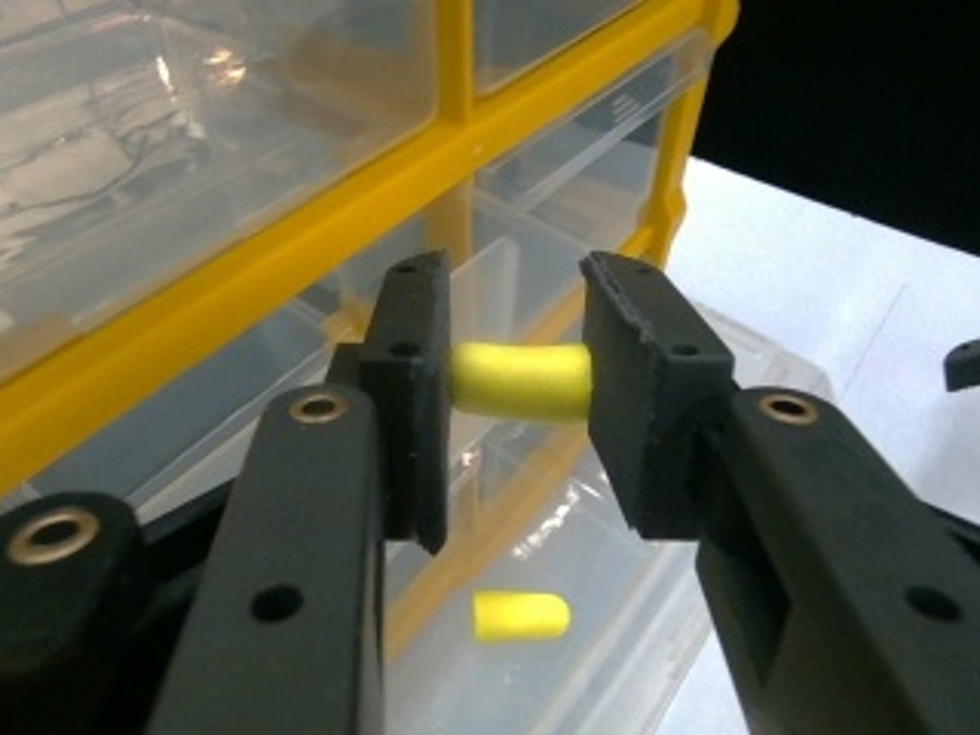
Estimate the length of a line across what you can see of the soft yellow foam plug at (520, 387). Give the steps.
Physical size ≈ 1.1 cm
Endpoints: (520, 347), (520, 418)
Apparent size = 418 - 347 = 71 px
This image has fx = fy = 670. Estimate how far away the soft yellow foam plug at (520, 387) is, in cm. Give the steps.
Depth = focal length * physical size / apparent size = 670 * 1.1 / 71 = 10.4 cm
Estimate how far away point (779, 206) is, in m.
0.508
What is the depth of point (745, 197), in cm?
51.7
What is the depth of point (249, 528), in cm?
6.1
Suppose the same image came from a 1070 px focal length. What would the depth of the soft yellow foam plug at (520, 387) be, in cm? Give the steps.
Depth = focal length * physical size / apparent size = 1070 * 1.1 / 71 = 16.6 cm
